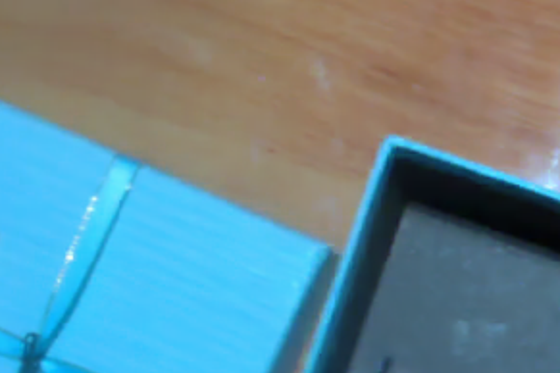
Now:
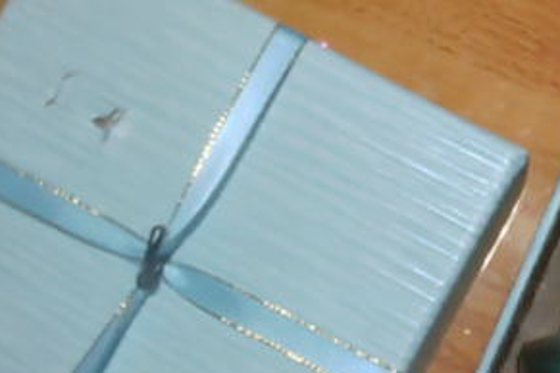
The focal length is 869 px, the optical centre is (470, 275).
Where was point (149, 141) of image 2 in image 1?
[19, 260]
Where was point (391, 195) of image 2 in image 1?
[221, 289]
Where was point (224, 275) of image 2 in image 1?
[89, 366]
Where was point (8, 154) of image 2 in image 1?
out of view
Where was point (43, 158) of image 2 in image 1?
out of view
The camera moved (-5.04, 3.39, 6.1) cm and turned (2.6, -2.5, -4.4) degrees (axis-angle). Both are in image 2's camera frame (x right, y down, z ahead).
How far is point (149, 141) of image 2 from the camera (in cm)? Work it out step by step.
In image 1: (19, 260)
Lens distortion: small
Corrected for the turn = (19, 260) rotated by (-2.6, 2.5, 4.4) degrees = (67, 267)
Parallax in y = 267 − 141 = 126 px
Pixels from centre = 267 − 275 = -8 px
Depth = (focal length × move down − pixels from centre × move ahead) ÷ parallax = (869 × 3.39 − (-8) × 6.1) ÷ 126 = (2945.91 − (-48.8)) ÷ 126 = 2994.71 ÷ 126 = 23.8 cm
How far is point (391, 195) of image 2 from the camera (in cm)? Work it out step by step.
In image 1: (221, 289)
Lens distortion: small
Corrected for the turn = (221, 289) rotated by (-2.6, 2.5, 4.4) degrees = (259, 311)
Parallax in x = 259 − 391 = -132 px
Pixels from centre = 259 − 470 = -211 px
Depth = (focal length × move right − pixels from centre × move ahead) ÷ parallax = (869 × (-5.04) − (-211) × 6.1) ÷ (-132) = (-4379.76 − (-1287.1)) ÷ (-132) = -3092.66 ÷ (-132) = 23.4 cm
